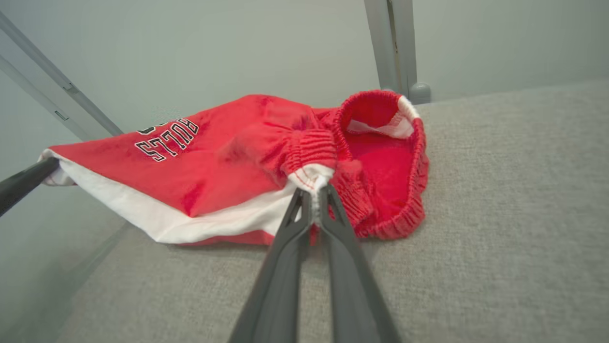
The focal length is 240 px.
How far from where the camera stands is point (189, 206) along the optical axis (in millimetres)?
204

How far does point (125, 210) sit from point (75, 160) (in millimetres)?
68

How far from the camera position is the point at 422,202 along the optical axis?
6.50 inches

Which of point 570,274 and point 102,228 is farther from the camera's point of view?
point 102,228

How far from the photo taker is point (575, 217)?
12.6 cm

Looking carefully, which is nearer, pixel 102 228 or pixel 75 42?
pixel 102 228

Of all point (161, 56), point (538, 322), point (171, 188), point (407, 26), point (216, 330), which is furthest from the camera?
point (161, 56)

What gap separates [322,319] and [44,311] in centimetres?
27.1

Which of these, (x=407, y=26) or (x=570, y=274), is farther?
(x=407, y=26)

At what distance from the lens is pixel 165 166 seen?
227 millimetres

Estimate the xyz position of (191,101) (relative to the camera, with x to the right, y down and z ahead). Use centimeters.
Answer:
(-31.6, -19.6, 67.0)

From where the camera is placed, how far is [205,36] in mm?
519

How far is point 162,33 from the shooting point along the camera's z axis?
0.542 m

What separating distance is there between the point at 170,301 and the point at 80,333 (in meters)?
0.087

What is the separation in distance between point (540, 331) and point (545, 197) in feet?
0.268

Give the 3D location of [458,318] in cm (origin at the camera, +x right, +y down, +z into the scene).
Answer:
(7.4, 7.1, 11.2)

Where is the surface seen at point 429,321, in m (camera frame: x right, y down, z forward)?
(0.062, 0.074, 0.115)

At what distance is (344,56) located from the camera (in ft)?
1.543

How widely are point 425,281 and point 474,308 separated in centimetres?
2.4

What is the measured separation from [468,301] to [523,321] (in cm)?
2.3

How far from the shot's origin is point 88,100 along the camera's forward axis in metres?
0.789

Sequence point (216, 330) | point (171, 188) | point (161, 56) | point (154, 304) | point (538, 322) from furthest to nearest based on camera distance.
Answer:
point (161, 56)
point (171, 188)
point (154, 304)
point (216, 330)
point (538, 322)

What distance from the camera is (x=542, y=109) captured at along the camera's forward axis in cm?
19.8
